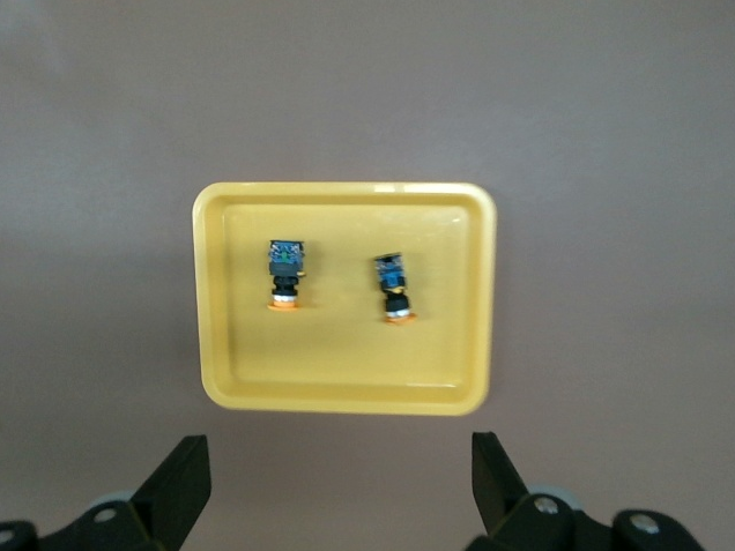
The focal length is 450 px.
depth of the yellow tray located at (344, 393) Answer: Approximately 53.2 centimetres.
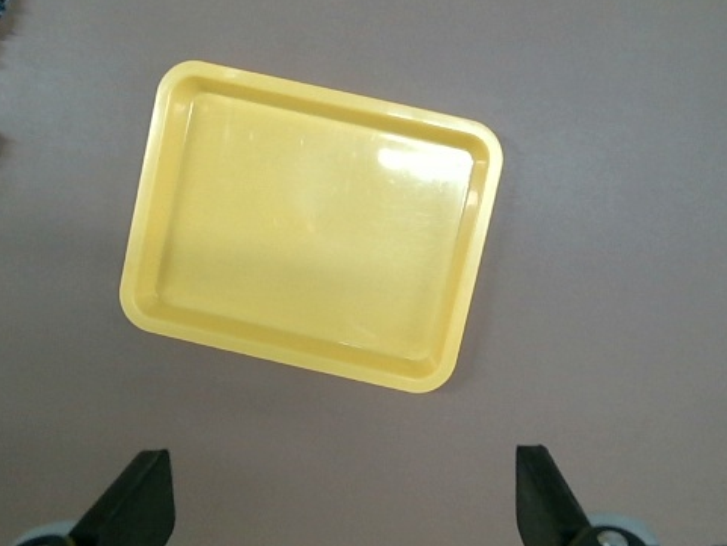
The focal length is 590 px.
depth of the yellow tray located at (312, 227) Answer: Approximately 58.0 centimetres.
